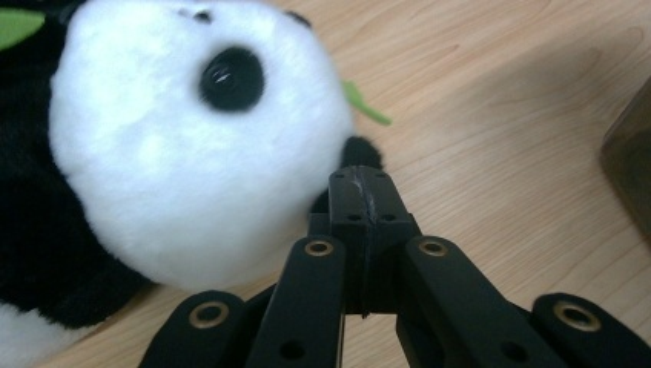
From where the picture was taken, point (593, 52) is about 232 millimetres away.
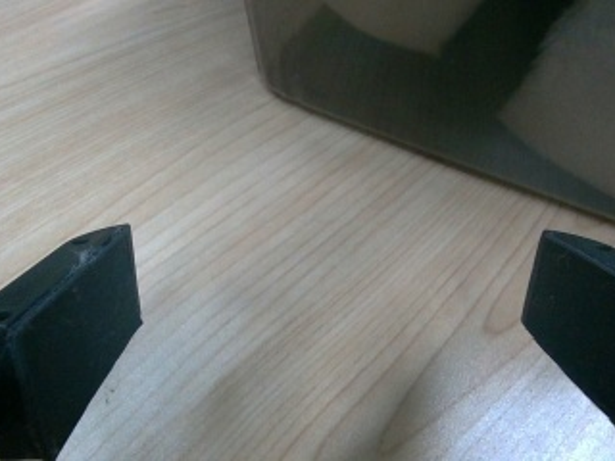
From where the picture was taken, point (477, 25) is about 122 millimetres away.
